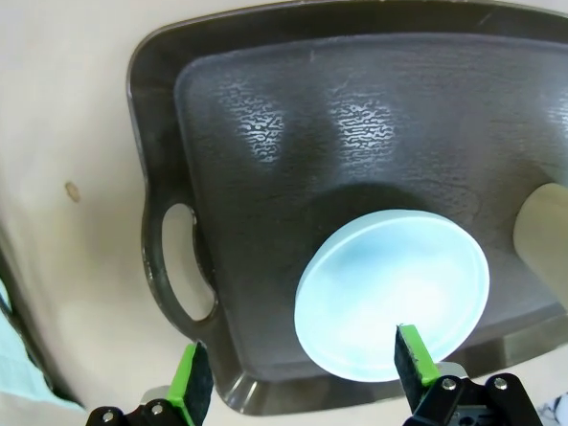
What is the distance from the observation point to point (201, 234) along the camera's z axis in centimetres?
21.7

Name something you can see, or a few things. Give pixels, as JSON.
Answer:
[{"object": "bowl", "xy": [391, 294]}]

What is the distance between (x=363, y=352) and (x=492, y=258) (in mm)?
135

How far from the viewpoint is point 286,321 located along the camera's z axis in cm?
25.0

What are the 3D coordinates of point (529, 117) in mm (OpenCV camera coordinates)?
(179, -70, 203)

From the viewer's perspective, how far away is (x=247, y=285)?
23.4 cm

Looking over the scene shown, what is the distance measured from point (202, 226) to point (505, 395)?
0.609 feet

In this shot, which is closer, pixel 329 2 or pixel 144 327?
pixel 329 2

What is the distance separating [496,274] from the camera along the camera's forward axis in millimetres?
249

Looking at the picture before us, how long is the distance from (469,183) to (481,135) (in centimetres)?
3.5

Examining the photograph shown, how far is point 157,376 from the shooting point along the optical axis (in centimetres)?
26.2

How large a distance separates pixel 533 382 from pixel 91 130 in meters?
0.578

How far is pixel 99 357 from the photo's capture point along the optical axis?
248mm

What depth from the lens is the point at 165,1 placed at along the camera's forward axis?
162 mm

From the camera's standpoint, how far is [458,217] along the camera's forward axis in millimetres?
230

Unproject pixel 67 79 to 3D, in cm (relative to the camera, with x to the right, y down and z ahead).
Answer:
(-13.0, -8.1, 17.0)

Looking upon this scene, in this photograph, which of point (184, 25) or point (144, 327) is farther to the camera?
point (144, 327)
